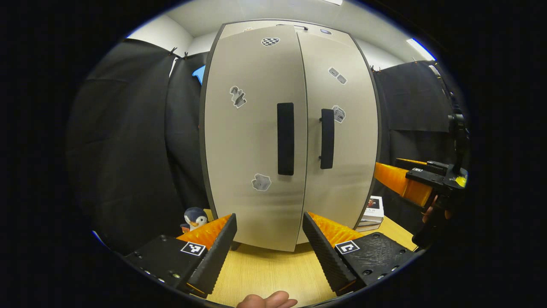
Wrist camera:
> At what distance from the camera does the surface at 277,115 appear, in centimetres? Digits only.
21.3
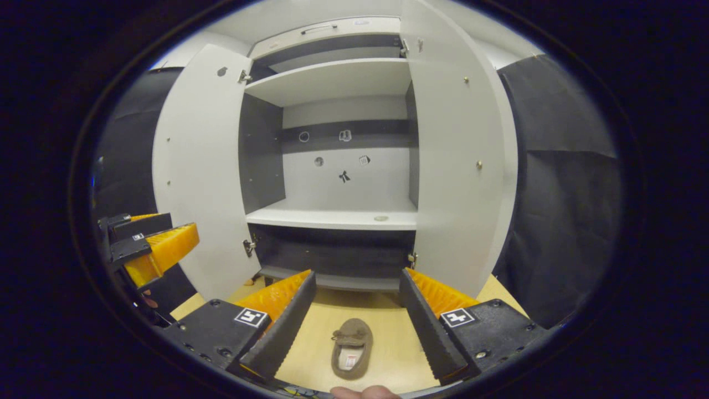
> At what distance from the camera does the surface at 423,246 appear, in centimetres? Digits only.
30.8
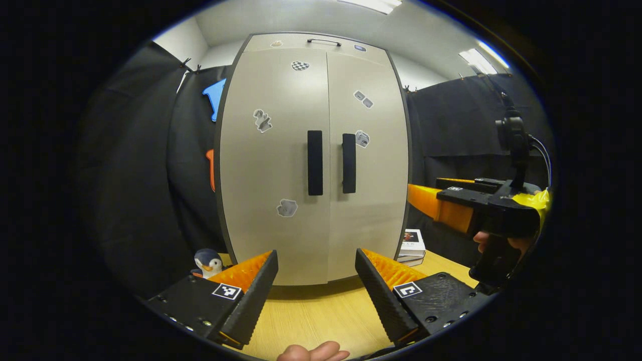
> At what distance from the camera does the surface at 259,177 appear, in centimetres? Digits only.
25.1
